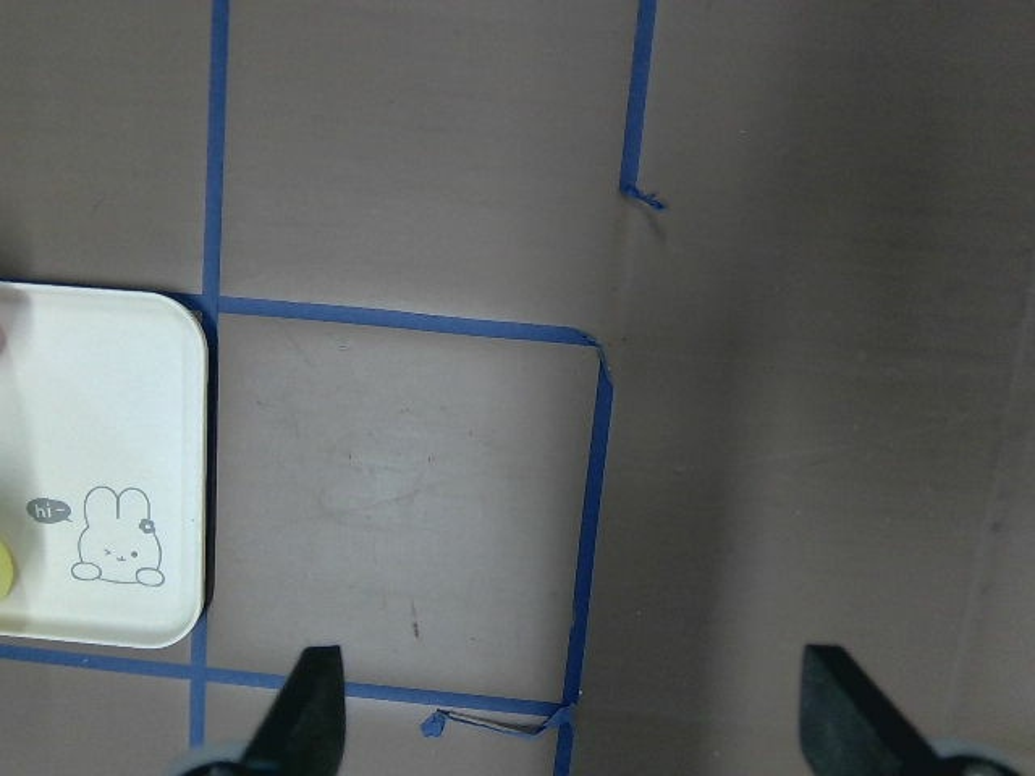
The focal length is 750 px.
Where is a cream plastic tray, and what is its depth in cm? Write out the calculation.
Pixel: (102, 367)
Opposite edges: (103, 290), (103, 642)
Apparent span = 642 − 290 = 352 px
Real span ≈ 22.6 cm
Depth = focal length × real span / apparent span = 750 × 22.6 / 352 = 48.2 cm
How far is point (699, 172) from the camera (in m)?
0.431
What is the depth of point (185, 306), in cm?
45.1
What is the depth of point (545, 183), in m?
0.435
